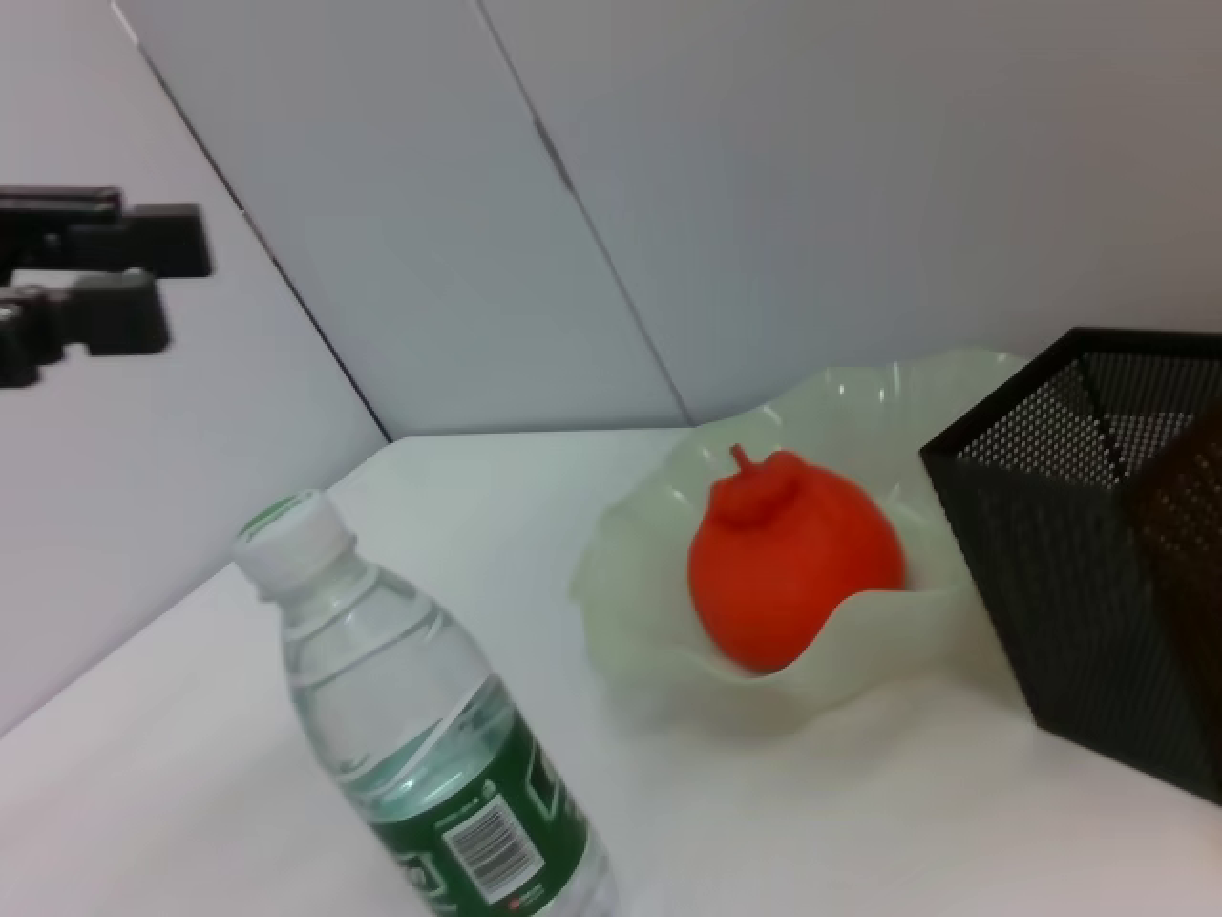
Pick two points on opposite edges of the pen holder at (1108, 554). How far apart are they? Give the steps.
Actual size ≈ 12.9 cm
Edge pixels: (1071, 331), (1071, 740)
Size in pixels = 740 − 331 = 409 px
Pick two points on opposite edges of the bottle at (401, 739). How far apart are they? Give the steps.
Actual size ≈ 5.9 cm
Edge pixels: (336, 785), (495, 673)
Size in pixels = √((495 − 336)² + (785 − 673)²) = 194 px
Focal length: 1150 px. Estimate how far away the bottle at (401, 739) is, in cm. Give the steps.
Distance from the camera = focal length × actual size / size in pixels = 1150 × 5.9 / 194 = 35.0 cm
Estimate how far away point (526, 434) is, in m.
0.886
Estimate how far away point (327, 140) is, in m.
0.834
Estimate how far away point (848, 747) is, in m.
0.417
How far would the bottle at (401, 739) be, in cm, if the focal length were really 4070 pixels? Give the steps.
Distance from the camera = focal length × actual size / size in pixels = 4070 × 5.9 / 194 = 123.8 cm
